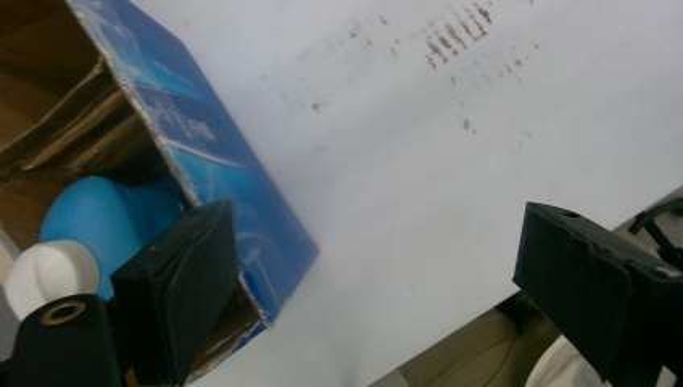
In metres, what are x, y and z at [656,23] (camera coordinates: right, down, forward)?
(0.291, -0.158, 0.323)

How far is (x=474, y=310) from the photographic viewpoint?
0.34 metres

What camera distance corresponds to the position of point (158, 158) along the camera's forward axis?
31.8 centimetres

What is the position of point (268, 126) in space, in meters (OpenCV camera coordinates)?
(-0.071, -0.065, 0.338)

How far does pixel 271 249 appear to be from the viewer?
0.23m

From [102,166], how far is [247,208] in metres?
0.13

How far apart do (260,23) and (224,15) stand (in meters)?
0.04

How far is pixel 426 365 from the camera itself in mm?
476

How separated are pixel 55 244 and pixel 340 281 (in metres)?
0.23

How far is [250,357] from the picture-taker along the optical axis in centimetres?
34.8

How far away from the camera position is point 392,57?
33.1 centimetres

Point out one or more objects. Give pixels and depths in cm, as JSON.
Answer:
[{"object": "white round cap", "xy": [49, 270], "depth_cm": 14.7}, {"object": "box", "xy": [234, 186], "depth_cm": 23.0}]

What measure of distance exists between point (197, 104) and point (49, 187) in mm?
108

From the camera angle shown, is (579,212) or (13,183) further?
(579,212)

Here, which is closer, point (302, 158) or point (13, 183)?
point (13, 183)

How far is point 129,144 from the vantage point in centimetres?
25.9

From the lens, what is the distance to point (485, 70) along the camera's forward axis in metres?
0.33

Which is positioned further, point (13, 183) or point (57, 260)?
point (13, 183)
